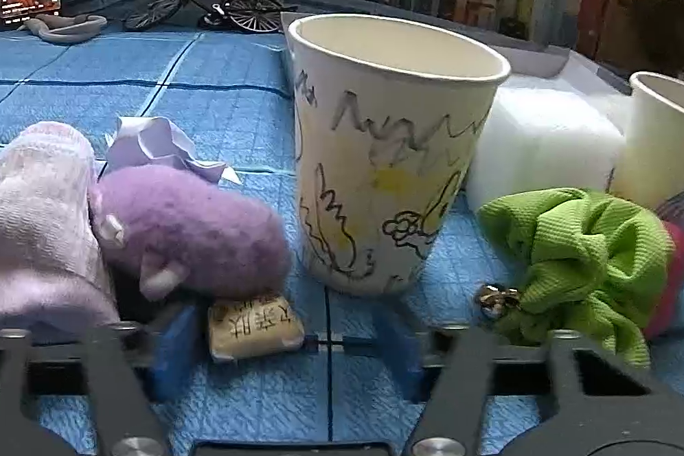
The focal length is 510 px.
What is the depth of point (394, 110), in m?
0.146
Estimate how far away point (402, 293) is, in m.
0.193
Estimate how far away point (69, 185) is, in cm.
14.8
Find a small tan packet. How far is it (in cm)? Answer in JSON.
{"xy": [254, 329], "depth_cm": 15.2}
